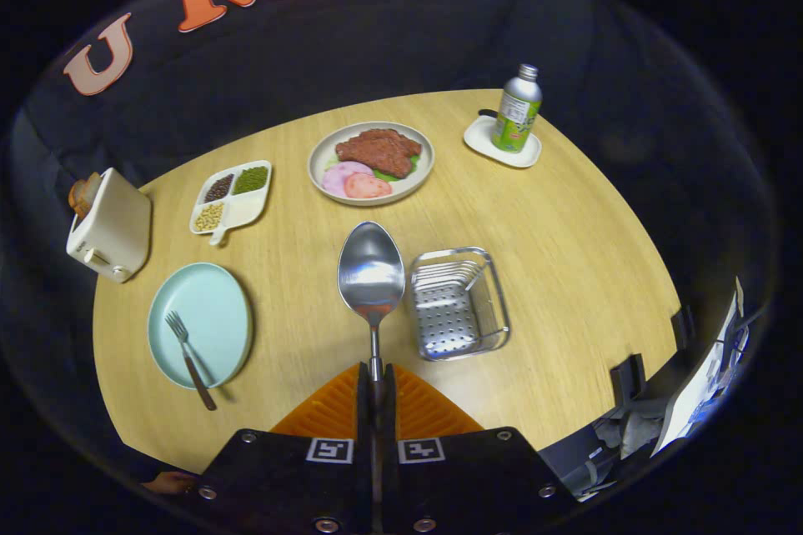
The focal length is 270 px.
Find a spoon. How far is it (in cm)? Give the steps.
Location: (372, 264)
Edge pixels: (344, 302), (398, 302)
Size in pixels = 398 - 344 = 54 px
True size ≈ 3.3 cm
Depth = focal length * true size / size in pixels = 270 * 3.3 / 54 = 16.5 cm
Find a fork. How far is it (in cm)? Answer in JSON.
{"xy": [175, 322], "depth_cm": 33.8}
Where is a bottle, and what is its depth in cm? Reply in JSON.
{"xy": [520, 102], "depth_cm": 30.7}
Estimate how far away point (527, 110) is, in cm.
31.6
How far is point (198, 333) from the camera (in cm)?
32.9
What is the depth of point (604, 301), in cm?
26.3
